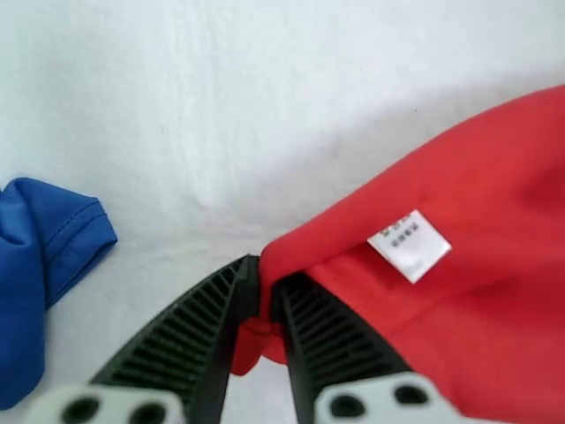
Where along the depth axis is point (152, 26), counting from the camera in centimetres? Number only.

15.6

How far from the camera would you say point (380, 367) is in centimetres? Number only.

8.3

Can you see whether point (480, 287) or point (246, 377) is farther from the camera?

point (246, 377)

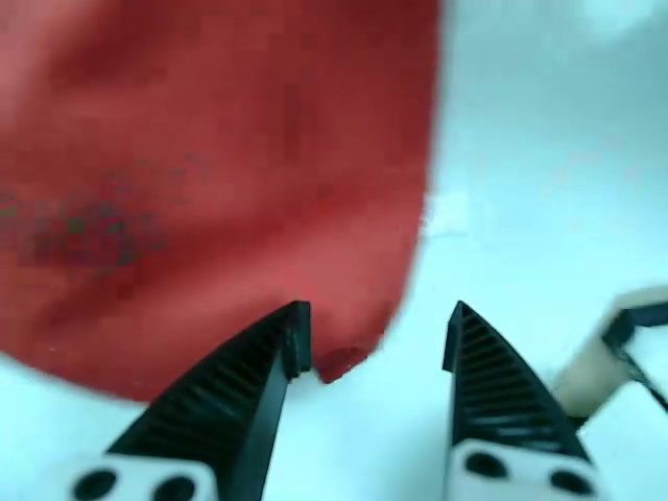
Where along the depth axis is point (499, 33), counting from the camera in centimetres? Number only.

13.5

How far from the camera would you say point (409, 120) is in centimetres? Number only.

14.4

Can you see whether point (3, 166) or point (224, 472) is farther from the camera?

point (3, 166)

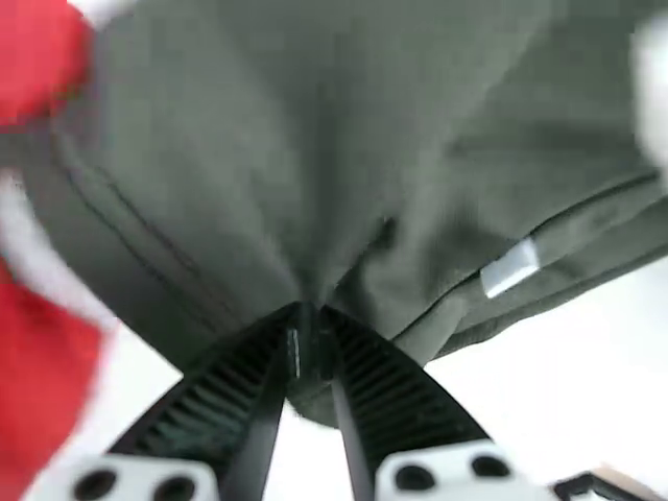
Where along the depth axis is point (76, 180), counting from the camera in centimetres? Number only.

12.7

How far from the camera would you say point (137, 233) is in centimetres? Number only.

13.5

Can you see whether point (91, 412) or point (367, 433) is farther from the camera?

point (91, 412)

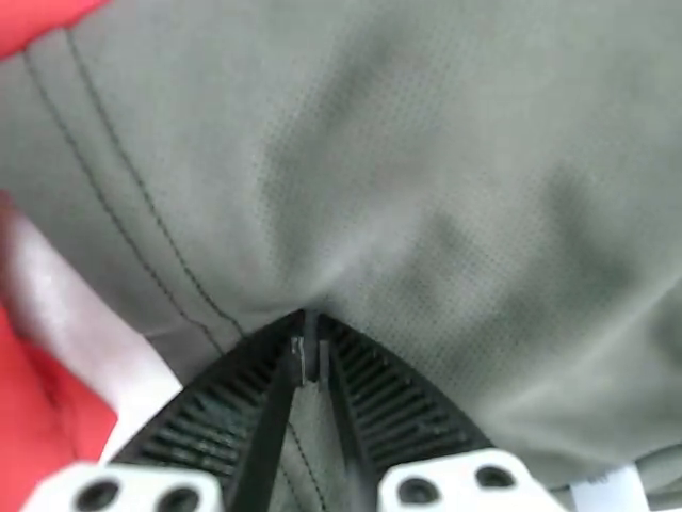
Where along the depth axis is point (273, 111), counting from the camera in centimetres? Number only.

12.5

How far from the camera would you say point (157, 115) is in centimetres? Number only.

12.2

